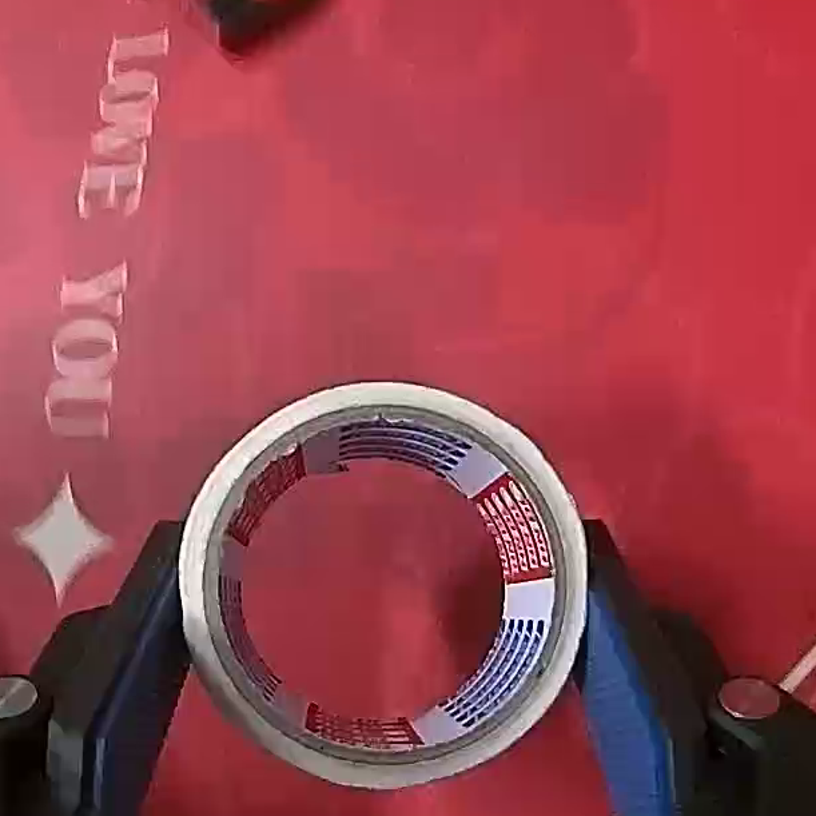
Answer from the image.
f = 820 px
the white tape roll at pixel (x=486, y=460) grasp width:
1.9 inches
